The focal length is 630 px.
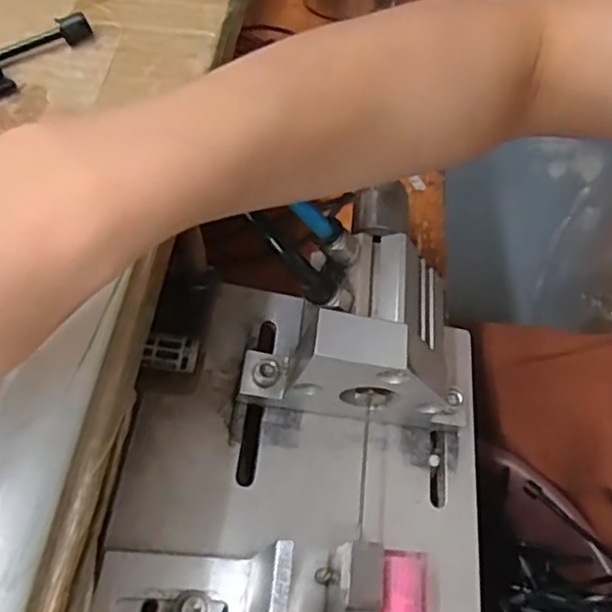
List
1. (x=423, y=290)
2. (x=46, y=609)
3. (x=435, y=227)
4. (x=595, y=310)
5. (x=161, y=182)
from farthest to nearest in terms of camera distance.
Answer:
(x=595, y=310) > (x=435, y=227) > (x=423, y=290) > (x=46, y=609) > (x=161, y=182)

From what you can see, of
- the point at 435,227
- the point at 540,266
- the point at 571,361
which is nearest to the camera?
the point at 435,227

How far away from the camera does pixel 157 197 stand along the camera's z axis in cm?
15.7

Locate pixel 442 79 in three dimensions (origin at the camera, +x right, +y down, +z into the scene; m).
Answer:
(0.050, -0.084, 0.223)

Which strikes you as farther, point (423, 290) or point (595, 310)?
point (595, 310)

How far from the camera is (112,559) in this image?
0.854 ft

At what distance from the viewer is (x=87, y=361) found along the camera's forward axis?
0.204m

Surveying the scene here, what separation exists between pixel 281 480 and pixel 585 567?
290 millimetres

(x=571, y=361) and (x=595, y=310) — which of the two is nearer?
(x=571, y=361)

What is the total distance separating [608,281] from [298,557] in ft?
1.968

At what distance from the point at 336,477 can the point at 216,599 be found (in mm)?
68

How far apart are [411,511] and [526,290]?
0.815m

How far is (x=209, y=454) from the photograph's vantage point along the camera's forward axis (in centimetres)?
28.9

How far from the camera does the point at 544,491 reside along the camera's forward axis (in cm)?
48.0

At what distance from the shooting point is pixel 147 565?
262 mm

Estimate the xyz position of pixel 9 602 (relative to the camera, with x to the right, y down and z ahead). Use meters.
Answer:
(-0.070, 0.070, 0.176)

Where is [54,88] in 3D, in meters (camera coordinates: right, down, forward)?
(-0.098, -0.087, 0.261)

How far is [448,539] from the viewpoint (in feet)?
0.972

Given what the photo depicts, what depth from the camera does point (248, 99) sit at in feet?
0.589

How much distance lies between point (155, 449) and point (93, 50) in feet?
0.552

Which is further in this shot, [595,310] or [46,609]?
[595,310]

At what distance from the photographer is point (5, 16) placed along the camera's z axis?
0.920 ft
